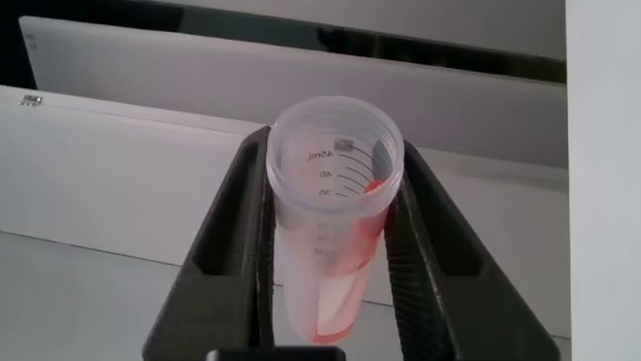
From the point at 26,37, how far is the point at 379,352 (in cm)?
125.8

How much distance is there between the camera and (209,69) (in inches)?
41.64

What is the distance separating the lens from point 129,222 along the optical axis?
1.058 meters

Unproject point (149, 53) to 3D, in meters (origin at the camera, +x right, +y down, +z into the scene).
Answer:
(-0.457, -0.339, 1.050)

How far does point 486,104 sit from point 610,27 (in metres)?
0.720

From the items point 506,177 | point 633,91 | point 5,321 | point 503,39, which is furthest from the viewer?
point 503,39

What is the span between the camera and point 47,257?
3.790 feet

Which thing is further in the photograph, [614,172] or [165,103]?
[165,103]

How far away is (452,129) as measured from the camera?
1.069 metres

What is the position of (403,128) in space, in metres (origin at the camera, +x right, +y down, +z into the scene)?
(0.212, -0.135, 1.086)

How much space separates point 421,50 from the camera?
4.794 ft

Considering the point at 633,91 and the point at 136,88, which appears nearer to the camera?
the point at 633,91

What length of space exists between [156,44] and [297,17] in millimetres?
550

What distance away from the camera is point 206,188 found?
936 millimetres

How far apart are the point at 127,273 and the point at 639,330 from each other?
115.3 cm

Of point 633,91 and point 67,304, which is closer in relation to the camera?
point 633,91

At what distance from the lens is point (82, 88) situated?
1.144m

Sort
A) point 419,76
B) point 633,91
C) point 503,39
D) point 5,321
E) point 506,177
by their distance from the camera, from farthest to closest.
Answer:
point 503,39, point 5,321, point 419,76, point 506,177, point 633,91

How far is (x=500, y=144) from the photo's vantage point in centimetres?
107.5

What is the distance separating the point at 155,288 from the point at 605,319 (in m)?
1.069

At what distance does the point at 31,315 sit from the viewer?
110.5 cm

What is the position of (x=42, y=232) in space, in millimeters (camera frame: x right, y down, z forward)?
(-820, 154, 1157)

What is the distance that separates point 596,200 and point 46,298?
1303 mm
